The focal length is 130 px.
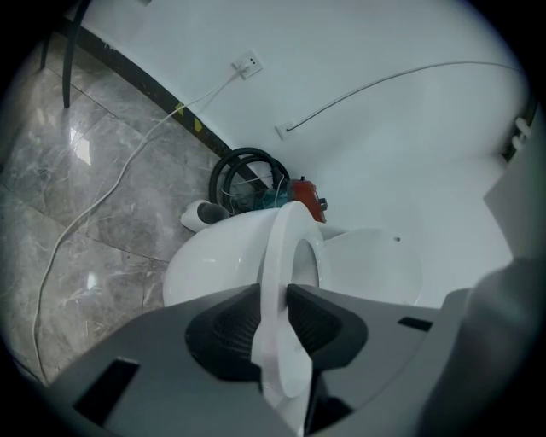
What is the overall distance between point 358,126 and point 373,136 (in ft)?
0.398

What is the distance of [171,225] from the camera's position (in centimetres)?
39.6

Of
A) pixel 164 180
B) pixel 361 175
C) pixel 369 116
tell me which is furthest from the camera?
pixel 361 175

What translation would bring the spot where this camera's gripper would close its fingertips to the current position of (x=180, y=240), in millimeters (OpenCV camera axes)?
(-350, 22, 303)

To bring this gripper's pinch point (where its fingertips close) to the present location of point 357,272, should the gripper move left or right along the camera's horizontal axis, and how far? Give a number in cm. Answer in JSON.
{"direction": "right", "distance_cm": 30.7}

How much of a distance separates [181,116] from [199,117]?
88 mm

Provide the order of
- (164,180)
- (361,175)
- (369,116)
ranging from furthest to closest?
1. (361,175)
2. (369,116)
3. (164,180)

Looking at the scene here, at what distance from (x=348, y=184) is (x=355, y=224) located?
0.314m

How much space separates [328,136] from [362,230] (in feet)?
1.662

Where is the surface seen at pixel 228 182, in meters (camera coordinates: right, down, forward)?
(-0.226, -0.190, 0.616)

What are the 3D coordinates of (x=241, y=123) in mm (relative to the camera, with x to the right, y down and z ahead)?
(-147, -456, 515)

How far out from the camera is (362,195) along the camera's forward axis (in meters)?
0.824

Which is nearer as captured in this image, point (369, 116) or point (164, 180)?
point (164, 180)

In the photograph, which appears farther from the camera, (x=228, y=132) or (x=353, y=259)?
(x=228, y=132)

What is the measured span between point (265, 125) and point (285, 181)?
294 mm

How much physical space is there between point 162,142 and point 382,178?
134.6 cm

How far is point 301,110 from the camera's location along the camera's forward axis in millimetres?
471

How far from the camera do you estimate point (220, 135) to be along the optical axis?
1.783 feet

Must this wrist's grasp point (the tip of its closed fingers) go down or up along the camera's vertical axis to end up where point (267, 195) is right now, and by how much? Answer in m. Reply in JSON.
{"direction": "up", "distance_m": 0.189}

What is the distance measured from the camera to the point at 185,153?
47.8 centimetres

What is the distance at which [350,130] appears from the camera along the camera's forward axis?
0.532 meters

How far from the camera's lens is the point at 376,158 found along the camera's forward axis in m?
0.666

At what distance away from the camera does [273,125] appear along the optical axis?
53.5cm

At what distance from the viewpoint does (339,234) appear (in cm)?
46.8

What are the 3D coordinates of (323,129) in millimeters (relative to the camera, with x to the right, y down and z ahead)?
(257, -459, 548)

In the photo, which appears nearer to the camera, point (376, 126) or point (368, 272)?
point (368, 272)

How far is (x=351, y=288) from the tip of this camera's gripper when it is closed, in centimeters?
44.8
